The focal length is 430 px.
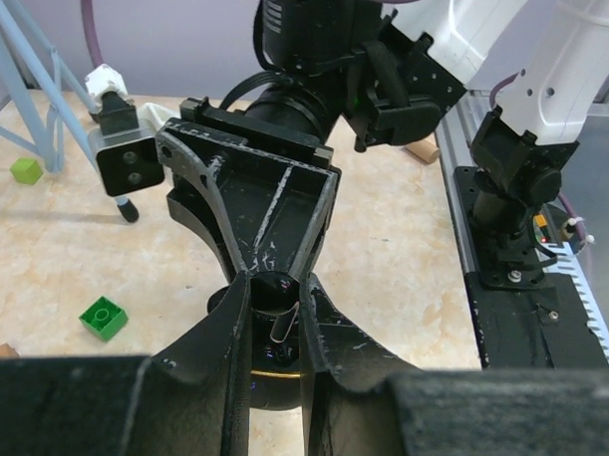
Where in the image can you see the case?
[278, 379]

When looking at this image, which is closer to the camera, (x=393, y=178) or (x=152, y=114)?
(x=152, y=114)

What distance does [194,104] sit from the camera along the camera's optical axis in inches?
9.22

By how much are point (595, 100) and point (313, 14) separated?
69.4 cm

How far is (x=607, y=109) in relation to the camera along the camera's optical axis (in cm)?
72.8

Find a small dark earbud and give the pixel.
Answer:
[285, 320]

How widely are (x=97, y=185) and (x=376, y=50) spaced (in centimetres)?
44.2

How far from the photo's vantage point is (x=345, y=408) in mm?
47

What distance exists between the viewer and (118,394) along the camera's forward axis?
0.032 meters

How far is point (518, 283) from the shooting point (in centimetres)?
48.0

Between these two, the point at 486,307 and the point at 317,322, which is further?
the point at 486,307

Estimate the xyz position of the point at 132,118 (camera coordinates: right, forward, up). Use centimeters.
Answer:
(-10.7, 26.0, 6.8)

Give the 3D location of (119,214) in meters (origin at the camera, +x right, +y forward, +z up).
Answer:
(-0.237, 0.535, 0.017)

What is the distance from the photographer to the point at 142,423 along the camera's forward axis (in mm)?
31

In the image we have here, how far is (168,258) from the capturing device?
1.616 feet

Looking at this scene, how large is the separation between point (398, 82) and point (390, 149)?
0.359 metres

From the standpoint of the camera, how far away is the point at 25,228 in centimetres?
51.3

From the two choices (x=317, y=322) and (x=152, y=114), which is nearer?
(x=317, y=322)

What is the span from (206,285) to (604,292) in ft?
1.423
